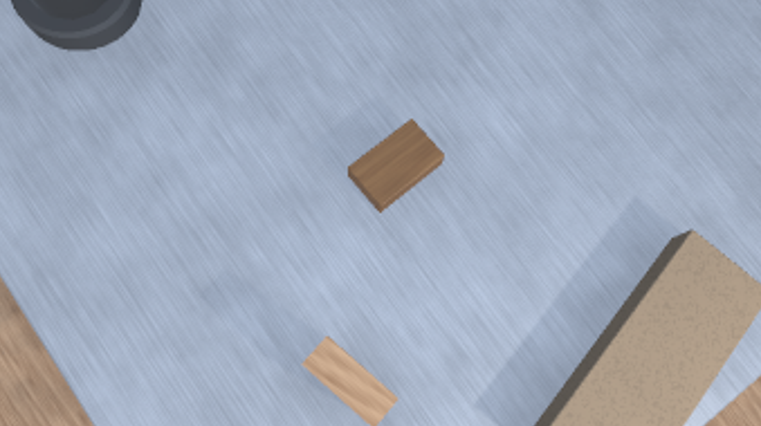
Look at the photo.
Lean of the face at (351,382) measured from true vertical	90 deg
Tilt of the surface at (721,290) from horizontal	0 deg
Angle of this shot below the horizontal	74 deg
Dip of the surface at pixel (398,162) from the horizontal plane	0 deg
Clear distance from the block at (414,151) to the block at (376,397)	10 centimetres
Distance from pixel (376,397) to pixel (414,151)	18 centimetres
